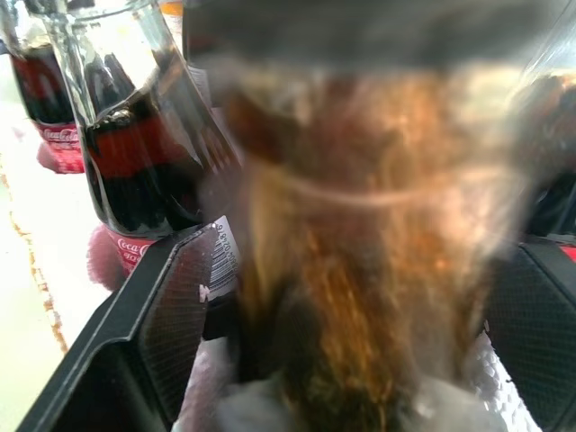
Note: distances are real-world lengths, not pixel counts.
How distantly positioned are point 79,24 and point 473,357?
0.124 m

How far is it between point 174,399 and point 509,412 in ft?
0.243

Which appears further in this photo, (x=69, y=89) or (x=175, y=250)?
(x=69, y=89)

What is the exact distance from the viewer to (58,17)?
0.088 meters

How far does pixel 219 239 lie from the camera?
0.098 metres

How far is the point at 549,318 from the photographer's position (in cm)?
6.5

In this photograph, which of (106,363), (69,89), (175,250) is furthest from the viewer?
(69,89)

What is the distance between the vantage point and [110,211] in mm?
101

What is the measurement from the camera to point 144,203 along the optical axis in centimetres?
9.7

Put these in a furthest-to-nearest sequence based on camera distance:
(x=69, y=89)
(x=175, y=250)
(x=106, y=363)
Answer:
(x=69, y=89) > (x=175, y=250) > (x=106, y=363)

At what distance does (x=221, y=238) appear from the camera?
9.7 centimetres

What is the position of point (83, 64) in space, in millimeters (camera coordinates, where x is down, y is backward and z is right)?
(-39, -91, -52)

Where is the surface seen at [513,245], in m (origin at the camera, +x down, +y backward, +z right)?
(0.006, -0.074, 0.048)

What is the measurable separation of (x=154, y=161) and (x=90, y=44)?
0.033 metres

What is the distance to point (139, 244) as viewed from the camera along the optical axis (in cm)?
10.0

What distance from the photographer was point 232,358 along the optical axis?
89 millimetres

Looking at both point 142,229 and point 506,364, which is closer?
point 506,364

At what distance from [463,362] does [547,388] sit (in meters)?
0.015

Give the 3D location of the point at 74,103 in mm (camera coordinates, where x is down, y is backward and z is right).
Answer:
(-32, -99, -59)

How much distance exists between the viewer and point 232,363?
0.087m

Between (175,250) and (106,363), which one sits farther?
(175,250)
